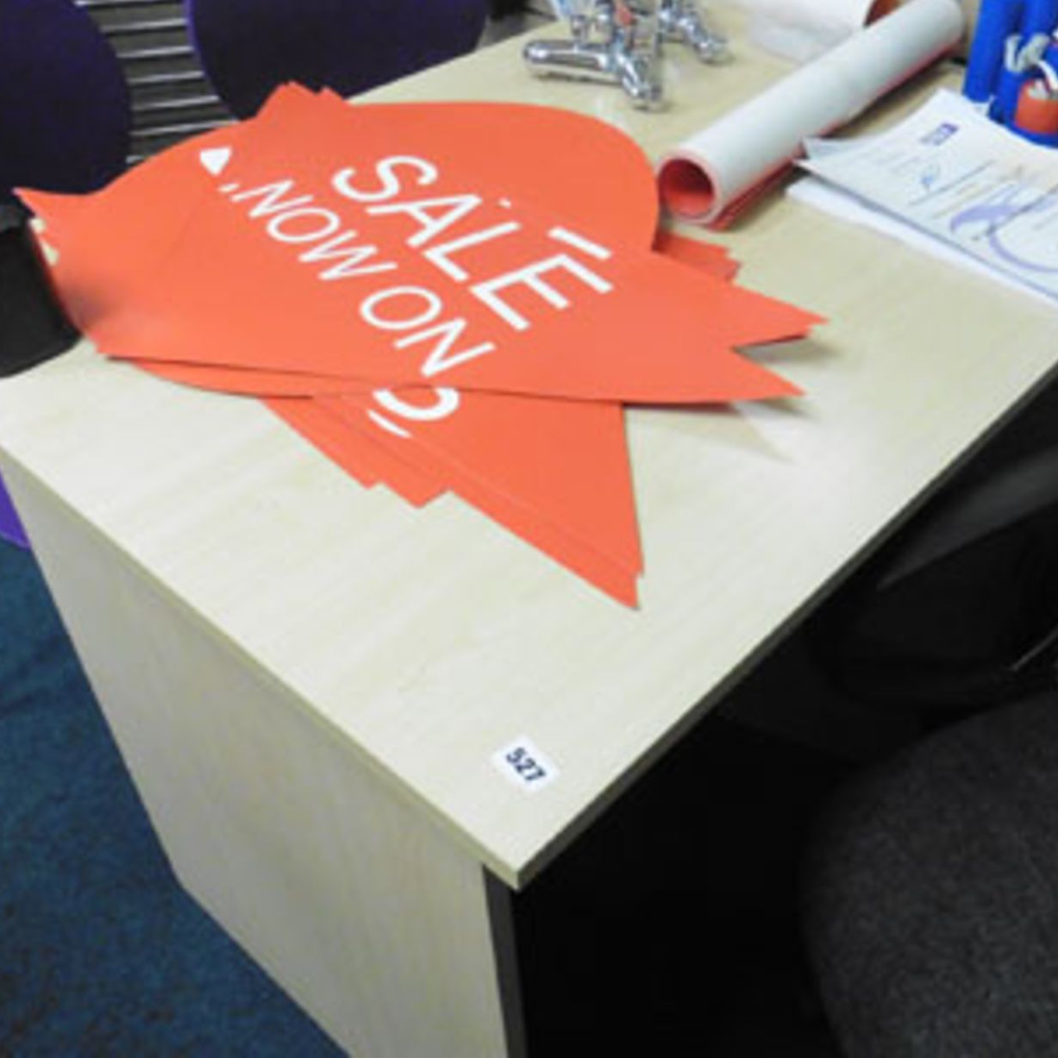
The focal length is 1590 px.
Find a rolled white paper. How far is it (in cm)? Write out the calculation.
Position in the image: (803, 109)
Edge pixels: (664, 206), (955, 3)
Size in pixels = sqrt((955 - 664)^2 + (206 - 3)^2) = 355 px
True size ≈ 25.5 cm
Distance = focal length * true size / size in pixels = 1590 * 25.5 / 355 = 114.2 cm
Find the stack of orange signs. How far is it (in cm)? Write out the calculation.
Position in the image: (422, 300)
Edge pixels: (25, 194), (793, 393)
Size in pixels = sqrt((793 - 25)^2 + (393 - 194)^2) = 793 px
True size ≈ 49.7 cm
Distance = focal length * true size / size in pixels = 1590 * 49.7 / 793 = 99.7 cm
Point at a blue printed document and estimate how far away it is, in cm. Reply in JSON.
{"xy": [1013, 204], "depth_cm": 110.7}
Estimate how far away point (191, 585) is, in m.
0.830
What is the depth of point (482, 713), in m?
0.775
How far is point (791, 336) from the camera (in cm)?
98.2
